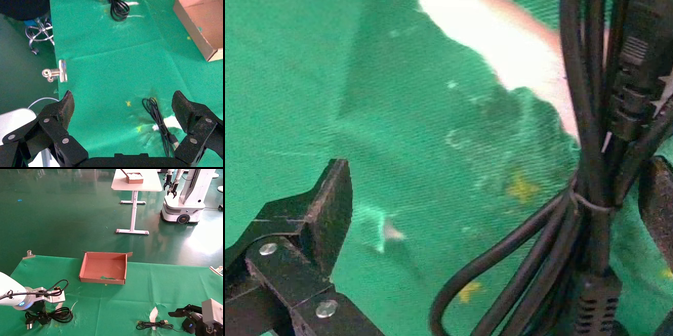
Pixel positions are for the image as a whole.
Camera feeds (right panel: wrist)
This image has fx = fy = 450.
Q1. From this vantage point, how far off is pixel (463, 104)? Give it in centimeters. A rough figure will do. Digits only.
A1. 16

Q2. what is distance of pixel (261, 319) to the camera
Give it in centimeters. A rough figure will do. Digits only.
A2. 11

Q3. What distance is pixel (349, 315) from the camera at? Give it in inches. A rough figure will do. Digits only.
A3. 3

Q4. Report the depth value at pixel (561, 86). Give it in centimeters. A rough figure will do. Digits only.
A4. 15

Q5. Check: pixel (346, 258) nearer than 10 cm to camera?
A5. No.

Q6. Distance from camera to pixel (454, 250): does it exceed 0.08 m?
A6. Yes.

